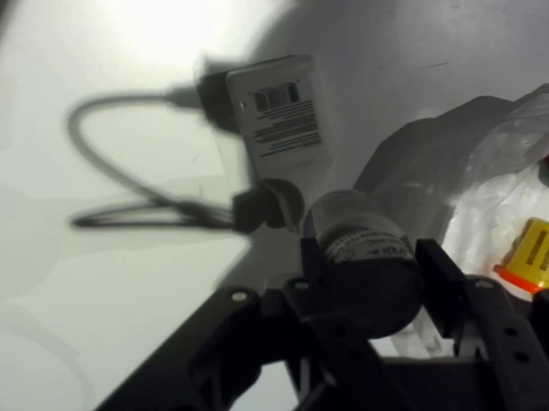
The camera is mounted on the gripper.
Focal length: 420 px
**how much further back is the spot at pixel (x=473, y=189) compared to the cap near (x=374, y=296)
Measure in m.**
around 0.149 metres

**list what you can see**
Black gripper fingers, a labeled container, a white item with a barcode label, a looped cable, clear plastic and a yellow container.

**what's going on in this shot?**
A black gripper is holding or closing around a small labeled container with a dark end, over a pale surface with a white labeled item, a looped cable and some clear plastic nearby.

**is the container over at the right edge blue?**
No, it's yellow.

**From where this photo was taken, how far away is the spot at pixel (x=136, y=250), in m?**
around 0.320 metres

